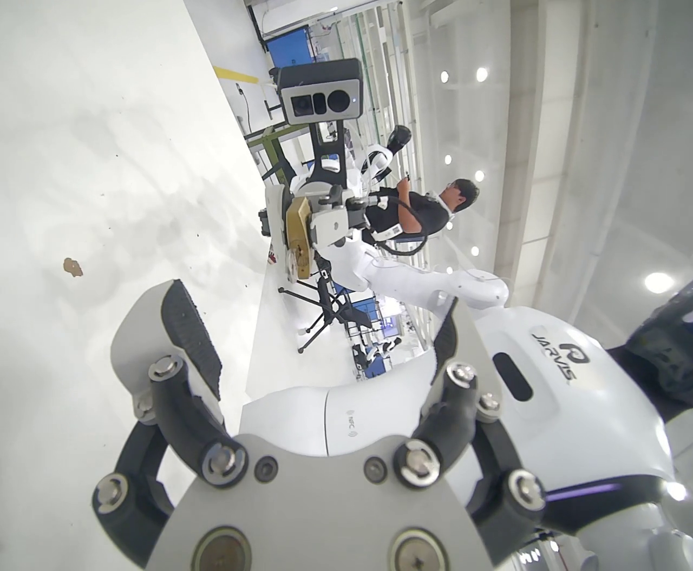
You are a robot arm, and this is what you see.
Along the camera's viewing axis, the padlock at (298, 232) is 0.15 m out.
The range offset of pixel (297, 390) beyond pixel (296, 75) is 0.26 m.
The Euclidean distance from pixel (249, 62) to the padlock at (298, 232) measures 4.68 m.
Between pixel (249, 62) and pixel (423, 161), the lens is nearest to pixel (249, 62).
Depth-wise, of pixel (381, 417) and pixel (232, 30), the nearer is pixel (381, 417).
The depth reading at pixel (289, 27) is 4.09 m.
